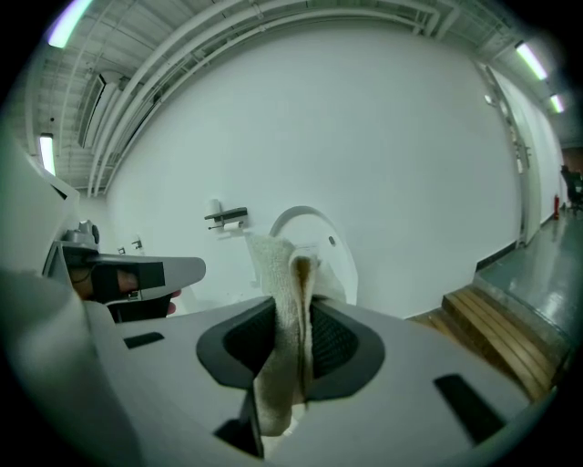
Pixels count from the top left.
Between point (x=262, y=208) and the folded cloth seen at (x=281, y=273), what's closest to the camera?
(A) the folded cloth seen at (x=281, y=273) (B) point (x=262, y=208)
(A)
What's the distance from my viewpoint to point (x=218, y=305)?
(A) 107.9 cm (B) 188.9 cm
(A)
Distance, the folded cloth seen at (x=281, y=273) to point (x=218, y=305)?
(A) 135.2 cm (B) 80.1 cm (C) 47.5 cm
(A)
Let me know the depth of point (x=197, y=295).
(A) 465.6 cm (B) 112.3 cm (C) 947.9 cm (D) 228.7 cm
(B)
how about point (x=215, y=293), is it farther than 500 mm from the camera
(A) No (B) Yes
(B)
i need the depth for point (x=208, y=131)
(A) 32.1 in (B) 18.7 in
(A)
